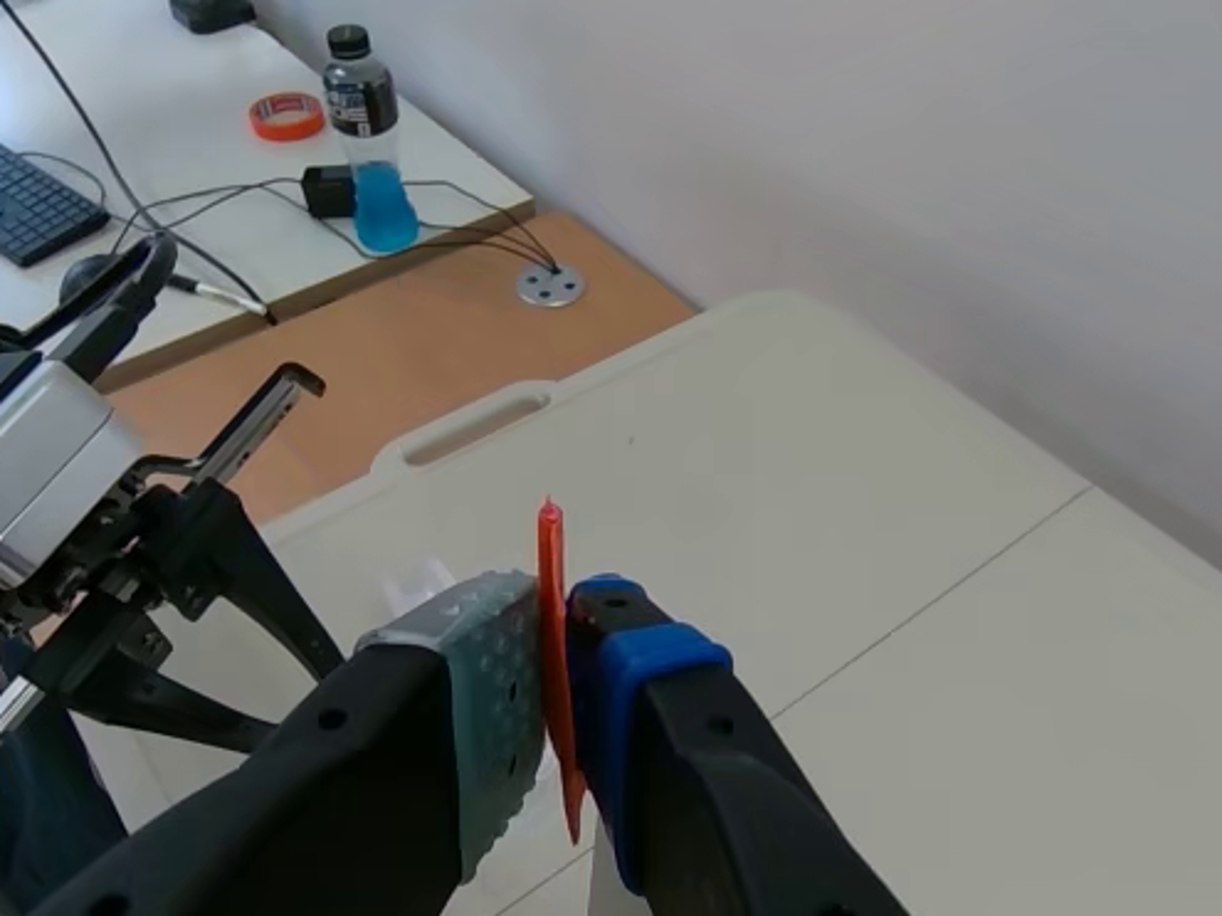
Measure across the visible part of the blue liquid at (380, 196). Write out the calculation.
True span: about 9.2 cm
Endpoints: (374, 164), (392, 251)
Apparent span = sqrt((392 - 374)^2 + (251 - 164)^2) = 89 px
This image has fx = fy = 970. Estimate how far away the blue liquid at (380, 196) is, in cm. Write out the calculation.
Distance from the camera = focal length * true span / apparent span = 970 * 9.2 / 89 = 100.3 cm
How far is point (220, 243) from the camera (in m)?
1.087
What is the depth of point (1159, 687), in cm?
50.3
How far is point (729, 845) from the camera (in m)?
0.073
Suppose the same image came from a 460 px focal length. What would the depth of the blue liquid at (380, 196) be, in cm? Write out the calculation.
Distance from the camera = focal length * true span / apparent span = 460 * 9.2 / 89 = 47.6 cm
